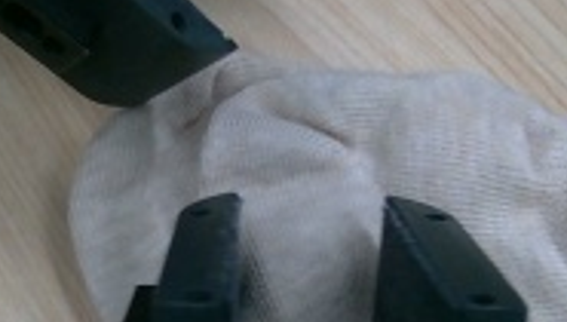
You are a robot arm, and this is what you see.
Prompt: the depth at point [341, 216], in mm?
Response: ~99 mm.

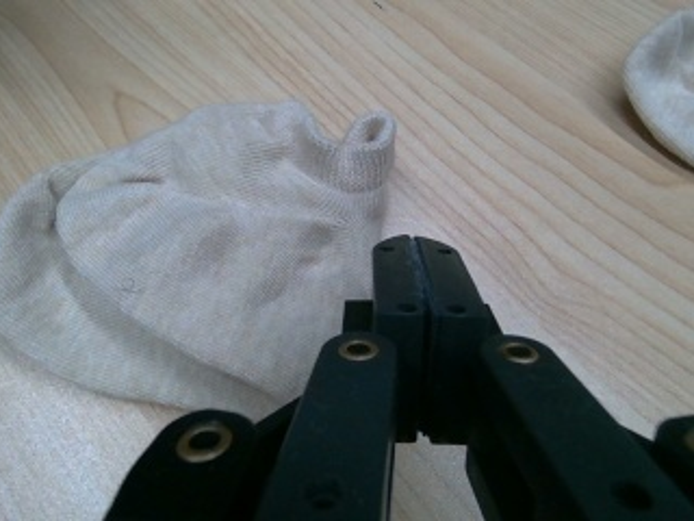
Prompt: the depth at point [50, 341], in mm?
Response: ~104 mm.

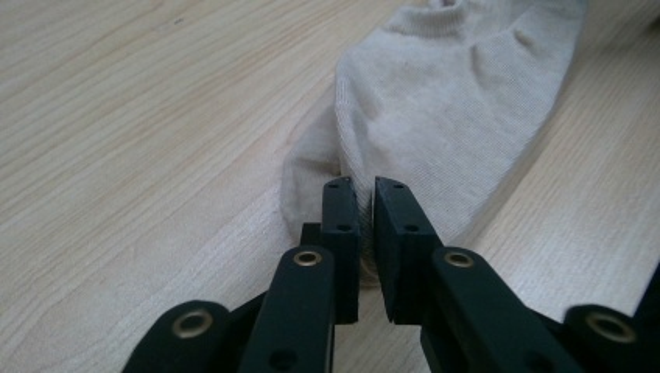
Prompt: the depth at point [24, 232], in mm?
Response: ~133 mm.

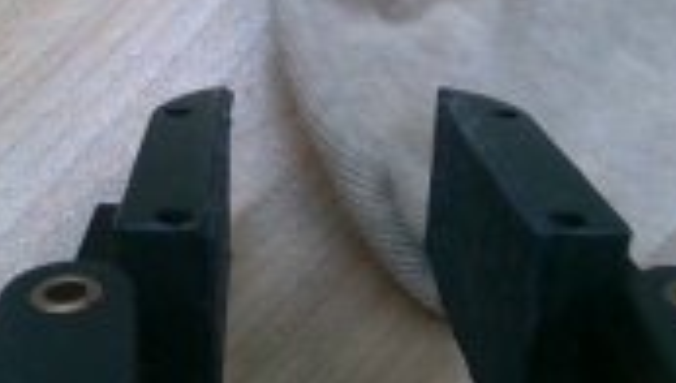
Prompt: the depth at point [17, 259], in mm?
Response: ~111 mm.

